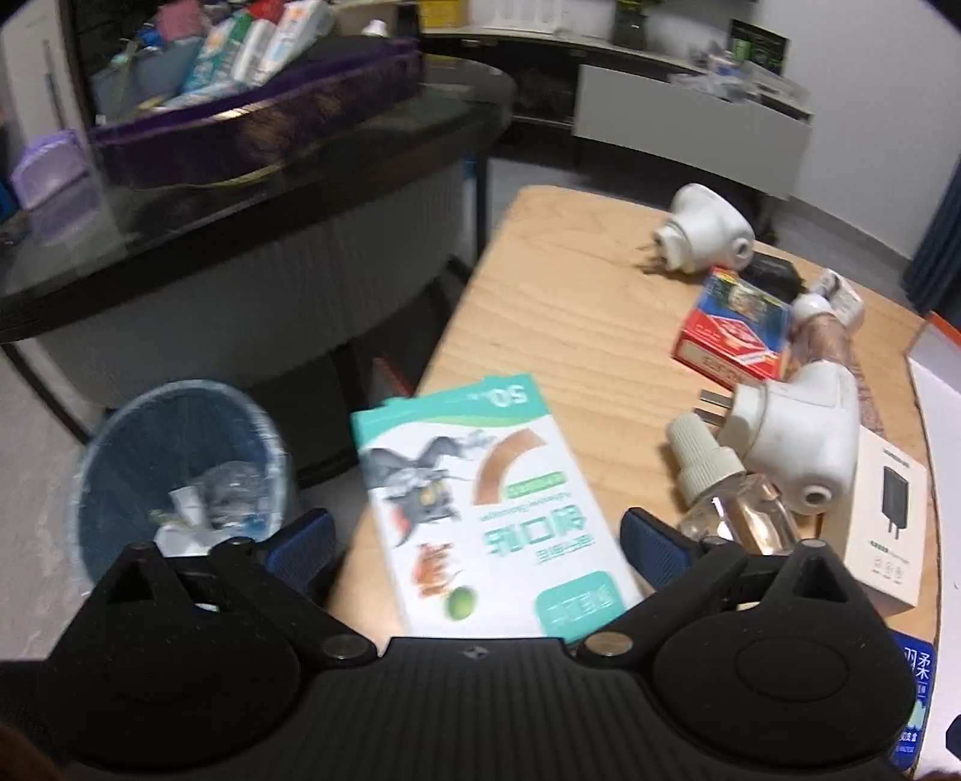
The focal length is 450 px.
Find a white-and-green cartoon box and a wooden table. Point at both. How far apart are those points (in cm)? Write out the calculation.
White-and-green cartoon box: pixel (487, 517), depth ≈ 14.8 cm
Wooden table: pixel (577, 313), depth ≈ 25.4 cm
Difference across the image ≈ 10.7 cm
Depth difference = 25.4 − 14.8 = 10.6 cm
Total distance = √(difference across the image² + depth difference²) = √(10.7² + 10.6²) = 15.1 cm
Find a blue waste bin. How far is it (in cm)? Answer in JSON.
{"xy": [175, 475], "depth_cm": 38.5}
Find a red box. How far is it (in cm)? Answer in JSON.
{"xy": [730, 334], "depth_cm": 21.9}
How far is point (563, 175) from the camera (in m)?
1.247
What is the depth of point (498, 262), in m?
0.284
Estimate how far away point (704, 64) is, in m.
0.866
